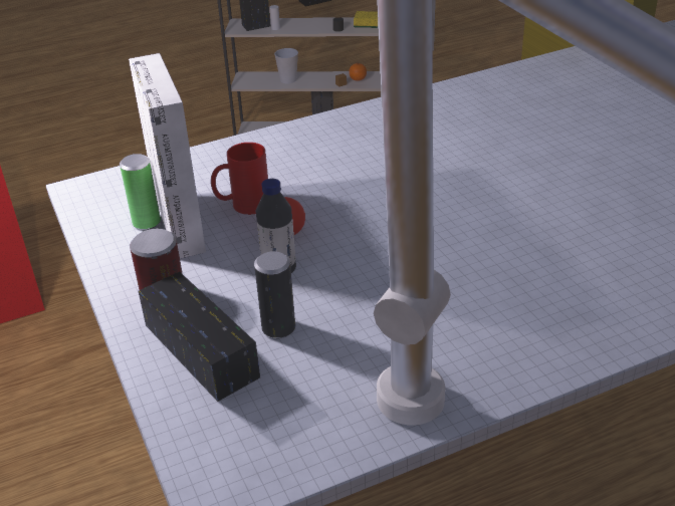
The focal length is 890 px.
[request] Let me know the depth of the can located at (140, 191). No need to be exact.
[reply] 1.6 m
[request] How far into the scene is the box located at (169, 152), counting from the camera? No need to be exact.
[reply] 1.4 m
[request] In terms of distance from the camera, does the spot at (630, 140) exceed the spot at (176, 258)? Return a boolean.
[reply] True
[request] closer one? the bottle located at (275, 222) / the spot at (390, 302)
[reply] The spot at (390, 302)
